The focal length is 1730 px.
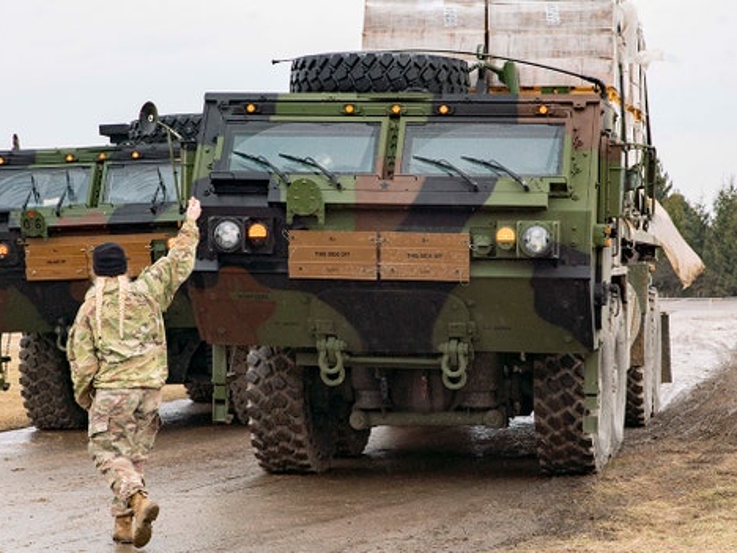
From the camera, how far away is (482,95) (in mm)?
11034

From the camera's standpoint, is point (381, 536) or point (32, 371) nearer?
point (381, 536)

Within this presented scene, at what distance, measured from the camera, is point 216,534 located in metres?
9.08

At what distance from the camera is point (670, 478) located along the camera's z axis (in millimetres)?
11247

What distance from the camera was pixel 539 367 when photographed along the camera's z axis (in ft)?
36.9

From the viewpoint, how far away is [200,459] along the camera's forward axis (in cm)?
1325

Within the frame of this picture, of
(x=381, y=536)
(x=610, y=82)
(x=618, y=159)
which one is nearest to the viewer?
(x=381, y=536)

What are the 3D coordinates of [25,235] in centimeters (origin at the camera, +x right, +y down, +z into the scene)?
(-302, -36, 1522)

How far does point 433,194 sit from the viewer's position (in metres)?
10.5

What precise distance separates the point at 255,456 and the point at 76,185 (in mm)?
4775

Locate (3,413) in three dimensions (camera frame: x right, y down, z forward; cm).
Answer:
(-382, 144, 1806)

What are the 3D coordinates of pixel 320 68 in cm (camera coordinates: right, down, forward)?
(-33, -142, 1184)

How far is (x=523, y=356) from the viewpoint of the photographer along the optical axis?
11194 millimetres

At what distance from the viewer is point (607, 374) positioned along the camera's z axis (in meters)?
11.8

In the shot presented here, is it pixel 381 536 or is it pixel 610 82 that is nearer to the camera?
pixel 381 536

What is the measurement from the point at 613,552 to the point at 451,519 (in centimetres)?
157

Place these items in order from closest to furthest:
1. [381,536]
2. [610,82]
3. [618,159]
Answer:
[381,536] → [618,159] → [610,82]

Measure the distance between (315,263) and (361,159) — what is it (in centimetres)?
77

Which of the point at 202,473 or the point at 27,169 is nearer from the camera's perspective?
the point at 202,473

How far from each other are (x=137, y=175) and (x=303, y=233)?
5.43m

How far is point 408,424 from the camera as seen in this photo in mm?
11489

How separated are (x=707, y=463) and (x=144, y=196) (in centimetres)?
598

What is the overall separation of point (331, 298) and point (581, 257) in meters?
1.58
